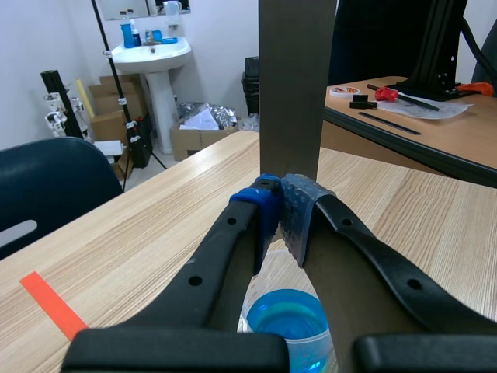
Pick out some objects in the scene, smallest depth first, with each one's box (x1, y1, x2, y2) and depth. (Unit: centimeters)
red tape strip: [20, 272, 88, 341]; 36.3 cm
dark blue chair: [0, 138, 122, 260]; 61.1 cm
red plastic clip: [375, 87, 398, 102]; 84.0 cm
white tape roll: [330, 86, 360, 99]; 92.4 cm
black computer monitor: [328, 0, 467, 101]; 105.9 cm
black tripod stand: [92, 0, 167, 191]; 192.0 cm
cardboard box: [112, 150, 134, 180]; 204.6 cm
white pedestal sink: [112, 37, 191, 154]; 211.2 cm
cardboard box: [90, 110, 127, 145]; 214.5 cm
cardboard box: [170, 122, 238, 161]; 224.1 cm
blue bottle: [121, 23, 135, 48]; 228.2 cm
clear plastic bag: [237, 113, 260, 132]; 229.0 cm
cardboard box: [89, 77, 148, 119]; 231.6 cm
cardboard box: [99, 74, 146, 103]; 232.0 cm

